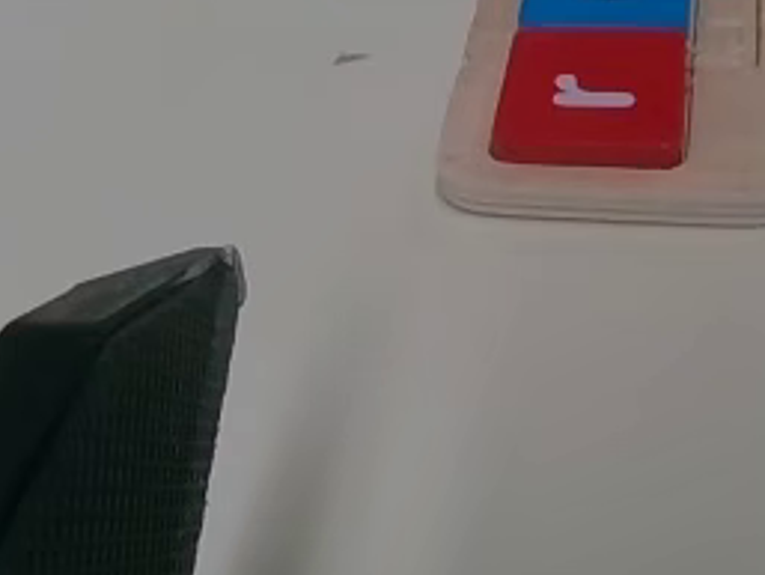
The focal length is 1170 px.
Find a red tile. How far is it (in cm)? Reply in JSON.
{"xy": [590, 96], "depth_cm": 19.7}
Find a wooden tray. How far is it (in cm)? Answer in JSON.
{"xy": [742, 168], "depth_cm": 19.0}
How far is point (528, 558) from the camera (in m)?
0.146
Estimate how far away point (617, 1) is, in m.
0.213
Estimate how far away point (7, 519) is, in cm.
6.2
